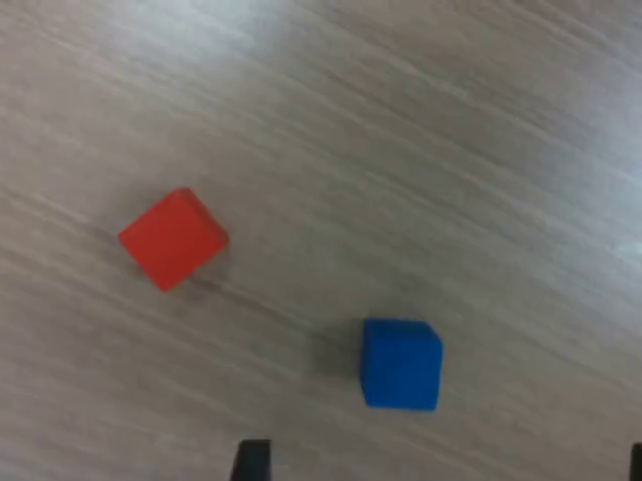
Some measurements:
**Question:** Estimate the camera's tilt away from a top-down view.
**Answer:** ~7°

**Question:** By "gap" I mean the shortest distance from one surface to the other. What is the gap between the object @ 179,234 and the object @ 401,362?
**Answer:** ~59 millimeters

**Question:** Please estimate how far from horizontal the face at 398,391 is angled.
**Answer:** ~3°

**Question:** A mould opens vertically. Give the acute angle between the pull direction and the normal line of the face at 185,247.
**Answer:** ~0°

